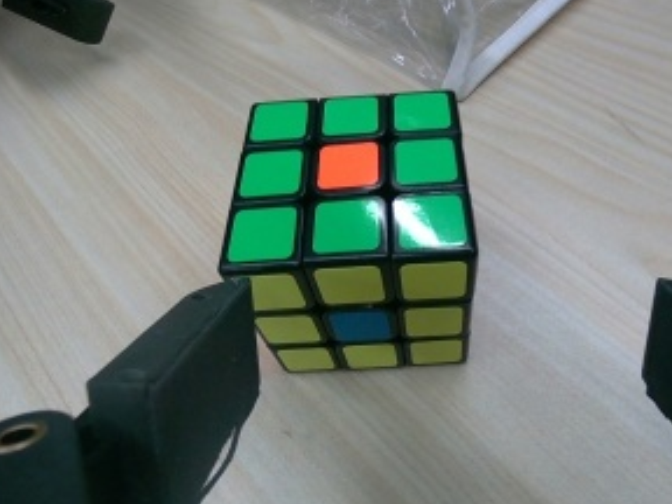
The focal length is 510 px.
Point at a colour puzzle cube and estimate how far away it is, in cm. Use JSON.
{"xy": [351, 239], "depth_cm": 11.1}
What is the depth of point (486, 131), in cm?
20.9
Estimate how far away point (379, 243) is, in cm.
10.9
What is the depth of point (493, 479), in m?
0.134
